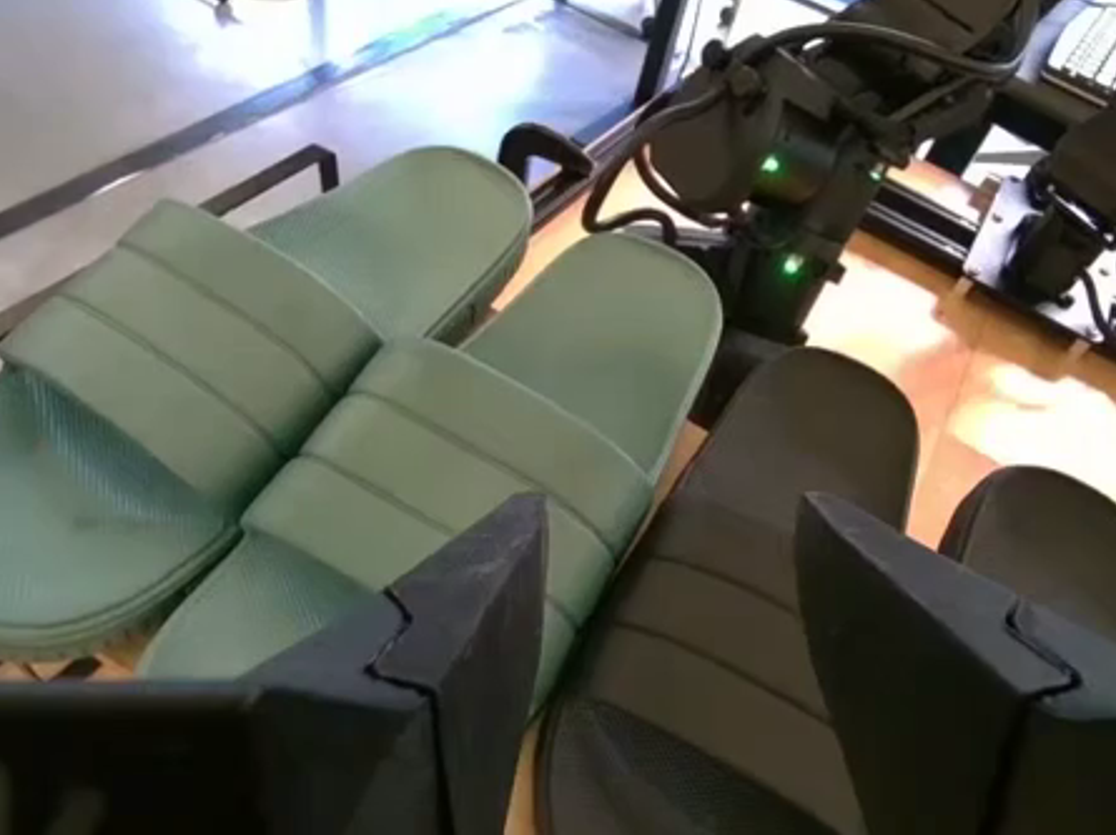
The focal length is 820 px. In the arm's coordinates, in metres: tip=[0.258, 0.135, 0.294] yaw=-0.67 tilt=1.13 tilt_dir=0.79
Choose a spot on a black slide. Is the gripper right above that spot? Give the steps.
Black slide: pixel (685, 748)
Going straight down, the gripper lands at: (546, 790)
Offset right in the image ≈ 0.032 m
Offset up in the image ≈ 0.011 m
Image right, in the arm's axes = (cos(yaw), sin(yaw)) = (cos(-0.67), sin(-0.67)) = (0.784, -0.621)
Image up, in the arm's axes = (-sin(yaw), cos(yaw)) = (0.621, 0.784)
Move = offset right × image right + offset up × image up = 0.032 × (0.784, -0.621) + 0.011 × (0.621, 0.784) = (0.032, -0.011) m
Goal = tip + move = (0.258, 0.135) + (0.032, -0.011) = (0.290, 0.124) m
Distance to move = √(0.032² + (-0.011)²) = 0.034 m
Lined up (within 0.02 m)? 0.034 ≥ 0.02, so no
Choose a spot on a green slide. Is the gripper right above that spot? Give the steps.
Green slide: pixel (184, 362)
Going straight down, the gripper lands at: (546, 790)
Offset right in the image ≈ -0.104 m
Offset up in the image ≈ 0.088 m
Image right, in the arm's axes = (cos(yaw), sin(yaw)) = (cos(-0.67), sin(-0.67)) = (0.784, -0.621)
Image up, in the arm's axes = (-sin(yaw), cos(yaw)) = (0.621, 0.784)
Move = offset right × image right + offset up × image up = -0.104 × (0.784, -0.621) + 0.088 × (0.621, 0.784) = (-0.027, 0.134) m
Goal = tip + move = (0.258, 0.135) + (-0.027, 0.134) = (0.231, 0.269) m
Distance to move = √((-0.027)² + 0.134²) = 0.137 m
Lined up (within 0.02 m)? 0.137 ≥ 0.02, so no
